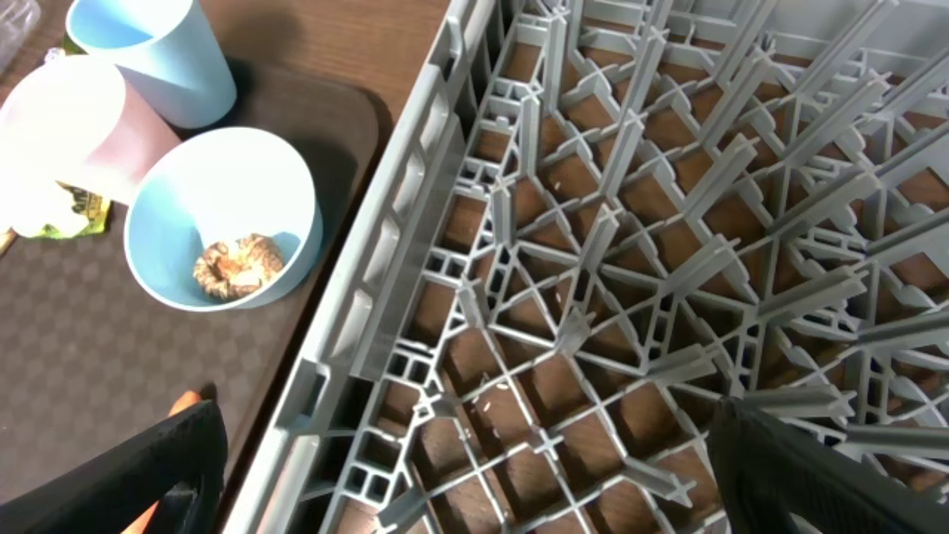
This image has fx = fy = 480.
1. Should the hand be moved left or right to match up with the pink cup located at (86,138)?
left
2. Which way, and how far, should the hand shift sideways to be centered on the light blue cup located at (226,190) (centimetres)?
17 cm to the left
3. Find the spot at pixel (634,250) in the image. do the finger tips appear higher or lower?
lower
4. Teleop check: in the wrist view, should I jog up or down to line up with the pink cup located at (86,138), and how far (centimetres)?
2 cm up
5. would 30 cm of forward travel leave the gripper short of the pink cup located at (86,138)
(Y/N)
N
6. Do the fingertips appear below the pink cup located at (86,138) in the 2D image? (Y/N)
Y
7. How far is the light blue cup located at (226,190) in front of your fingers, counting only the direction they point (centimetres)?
25 cm
